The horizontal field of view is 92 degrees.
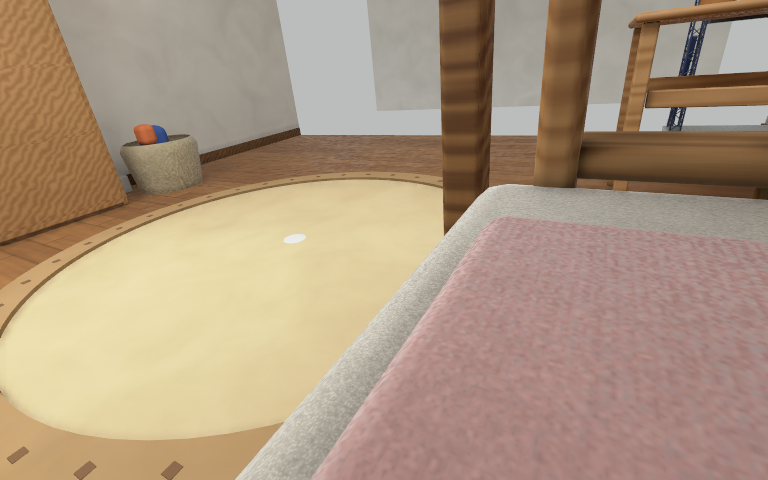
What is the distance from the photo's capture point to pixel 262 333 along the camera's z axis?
1075 mm

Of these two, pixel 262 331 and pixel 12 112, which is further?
pixel 12 112

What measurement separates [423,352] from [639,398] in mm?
98

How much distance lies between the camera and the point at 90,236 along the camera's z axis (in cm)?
204.5

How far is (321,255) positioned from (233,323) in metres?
0.460

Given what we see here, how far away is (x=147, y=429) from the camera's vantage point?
0.808m

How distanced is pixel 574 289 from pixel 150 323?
1288mm

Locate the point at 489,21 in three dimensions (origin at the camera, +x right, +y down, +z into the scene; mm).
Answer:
(173, -357, 607)

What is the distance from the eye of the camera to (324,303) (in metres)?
1.185

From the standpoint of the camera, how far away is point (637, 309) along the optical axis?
214 mm

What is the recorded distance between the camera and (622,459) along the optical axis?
0.138 m

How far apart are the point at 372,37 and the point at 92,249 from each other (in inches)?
213.16

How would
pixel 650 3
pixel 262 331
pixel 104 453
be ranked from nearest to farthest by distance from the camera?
1. pixel 104 453
2. pixel 262 331
3. pixel 650 3

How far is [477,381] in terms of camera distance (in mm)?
177

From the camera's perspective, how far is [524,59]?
16.522ft

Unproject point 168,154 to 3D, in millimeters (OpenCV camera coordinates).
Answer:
(-1523, -604, 2623)

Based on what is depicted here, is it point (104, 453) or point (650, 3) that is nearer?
point (104, 453)

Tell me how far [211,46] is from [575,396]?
4.222m

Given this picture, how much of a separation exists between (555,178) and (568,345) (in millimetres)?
422

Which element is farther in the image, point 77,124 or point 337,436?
point 77,124

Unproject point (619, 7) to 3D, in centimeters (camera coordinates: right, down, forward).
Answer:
(276.7, -273.1, 436.0)

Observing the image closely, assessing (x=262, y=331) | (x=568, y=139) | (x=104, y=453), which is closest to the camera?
(x=568, y=139)

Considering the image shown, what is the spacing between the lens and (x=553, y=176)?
1.820ft
